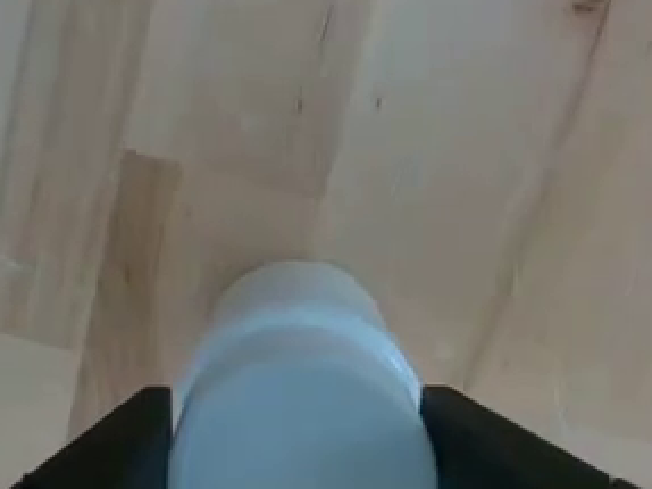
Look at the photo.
<question>Need depth of the point at (609, 462) from the camera.</question>
<answer>6.7 inches</answer>
<question>What is the distance between the camera and the sixth bottle at (301, 462)?</question>
<answer>3.7 inches</answer>
<question>camera to the point at (253, 187) distance pls</question>
<answer>6.3 inches</answer>
